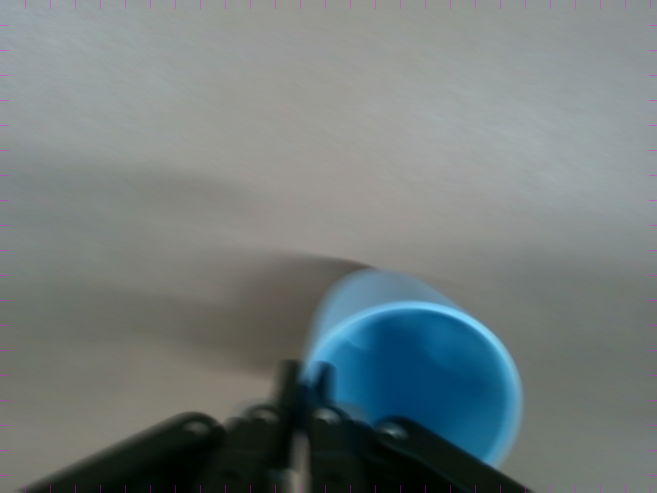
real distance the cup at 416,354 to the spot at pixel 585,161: 14.9 cm
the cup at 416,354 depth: 22.0 cm
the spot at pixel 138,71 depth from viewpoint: 20.5 cm
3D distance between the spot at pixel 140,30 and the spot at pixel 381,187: 14.9 cm
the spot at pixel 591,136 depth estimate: 22.7 cm
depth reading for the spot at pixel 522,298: 24.7 cm
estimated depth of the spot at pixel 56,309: 23.1 cm
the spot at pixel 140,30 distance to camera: 20.0 cm
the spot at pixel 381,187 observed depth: 22.6 cm
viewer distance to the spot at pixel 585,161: 23.0 cm
